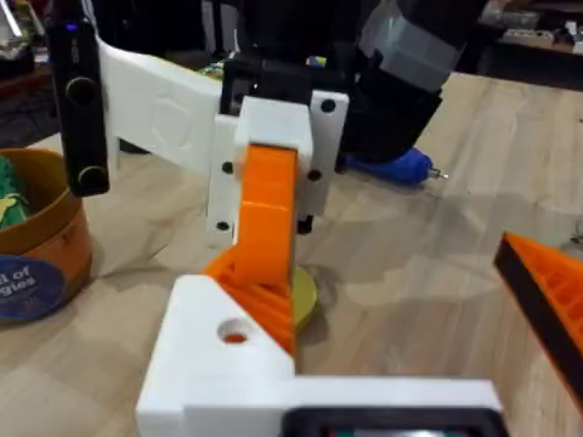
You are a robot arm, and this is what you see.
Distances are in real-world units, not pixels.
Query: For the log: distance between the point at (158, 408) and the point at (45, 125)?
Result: 3333mm
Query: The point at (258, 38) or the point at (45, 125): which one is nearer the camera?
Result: the point at (258, 38)
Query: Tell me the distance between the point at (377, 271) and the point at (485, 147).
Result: 330mm
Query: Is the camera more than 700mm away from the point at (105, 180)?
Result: no
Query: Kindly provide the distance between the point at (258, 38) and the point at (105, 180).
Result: 145mm
